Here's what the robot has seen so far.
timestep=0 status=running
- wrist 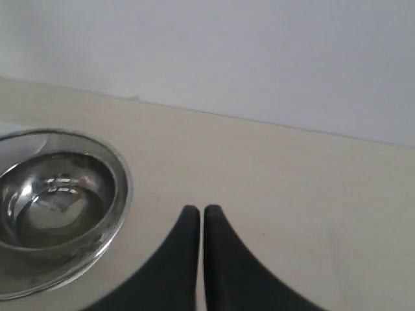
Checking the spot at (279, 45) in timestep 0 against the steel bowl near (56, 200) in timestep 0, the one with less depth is the steel bowl near (56, 200) in timestep 0.
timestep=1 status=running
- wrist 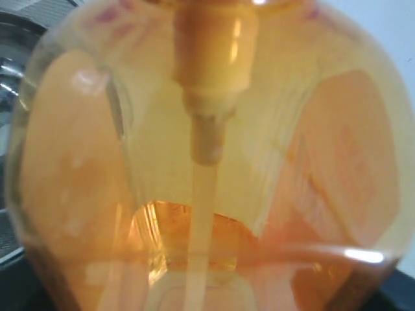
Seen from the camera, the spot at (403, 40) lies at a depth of 306 millimetres.
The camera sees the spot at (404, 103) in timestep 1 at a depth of 331 millimetres.
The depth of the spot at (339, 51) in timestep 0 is 469 millimetres.
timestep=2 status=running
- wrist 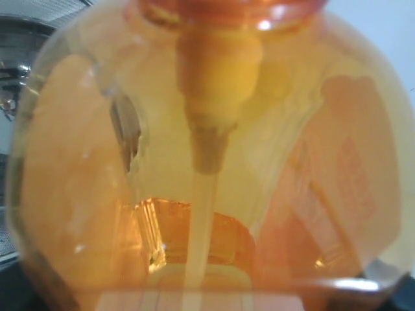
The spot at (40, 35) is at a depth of 235 millimetres.
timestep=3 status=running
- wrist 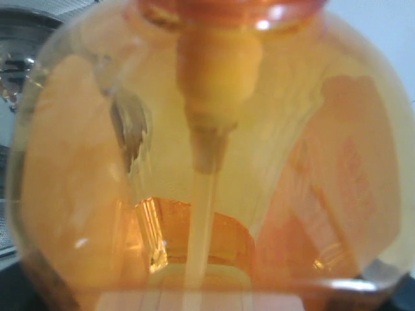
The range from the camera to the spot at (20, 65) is 232 millimetres.
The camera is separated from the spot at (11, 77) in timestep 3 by 230 millimetres.
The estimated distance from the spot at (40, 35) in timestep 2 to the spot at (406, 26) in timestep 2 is 318 millimetres.
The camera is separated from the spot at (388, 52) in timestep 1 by 320 millimetres.
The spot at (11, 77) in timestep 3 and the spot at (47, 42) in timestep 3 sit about 36 millimetres from each other.
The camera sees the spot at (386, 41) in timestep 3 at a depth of 322 millimetres.
